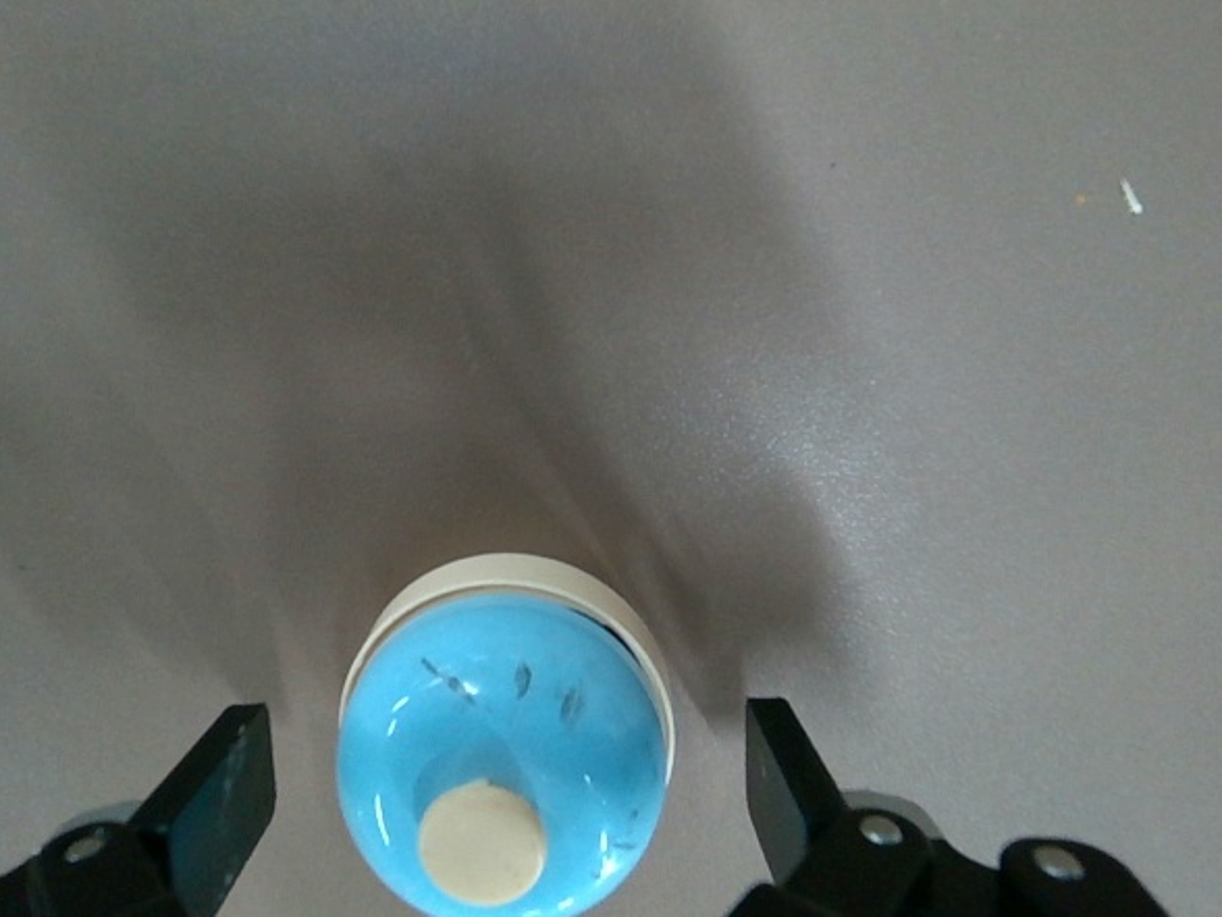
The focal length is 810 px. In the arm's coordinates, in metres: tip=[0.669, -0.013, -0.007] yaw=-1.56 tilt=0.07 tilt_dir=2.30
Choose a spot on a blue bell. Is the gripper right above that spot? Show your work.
Blue bell: pixel (508, 747)
Spot straight below the gripper: (508, 714)
Offset right in the image: about 0.004 m
Offset up in the image: about 0.017 m (measured in the arm's xy plane; from this camera angle, the point appears below the landing spot)
Image right, in the arm's axes = (cos(yaw), sin(yaw)) = (cos(-1.56), sin(-1.56)) = (0.011, -1.000)
Image up, in the arm's axes = (-sin(yaw), cos(yaw)) = (1.000, 0.011)
Move = offset right * image right + offset up * image up = 0.004 * (0.011, -1.000) + 0.017 * (1.000, 0.011) = (0.017, -0.004) m
Target = tip + move = (0.669, -0.013) + (0.017, -0.004) = (0.686, -0.017) m
Distance to move = sqrt(0.017^2 + (-0.004)^2) = 0.017 m
Lined up (within 0.02 m)? 0.017 < 0.02, so yes
